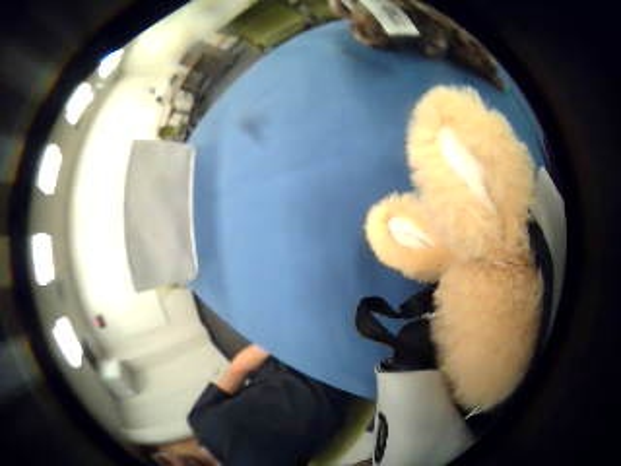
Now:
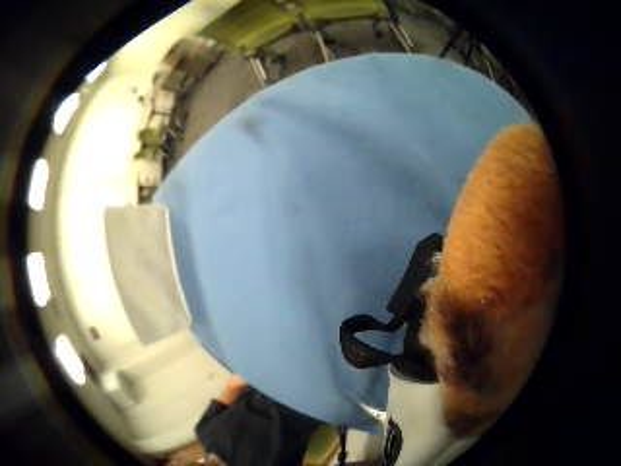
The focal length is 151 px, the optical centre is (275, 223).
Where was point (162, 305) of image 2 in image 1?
[169, 245]
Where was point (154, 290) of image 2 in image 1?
[164, 225]
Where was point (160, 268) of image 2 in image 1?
[175, 203]
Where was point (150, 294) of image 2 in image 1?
[159, 229]
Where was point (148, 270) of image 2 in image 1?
[162, 202]
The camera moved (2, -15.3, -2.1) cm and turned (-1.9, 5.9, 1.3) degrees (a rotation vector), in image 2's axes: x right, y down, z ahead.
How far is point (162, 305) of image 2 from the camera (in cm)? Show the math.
Same point in image 1: (169, 245)
Lens distortion: too large to triangulate
Estimated depth ≈ 27.1 cm
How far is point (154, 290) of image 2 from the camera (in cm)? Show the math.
Same point in image 1: (164, 225)
Lens distortion: too large to triangulate
Estimated depth ≈ 26.4 cm
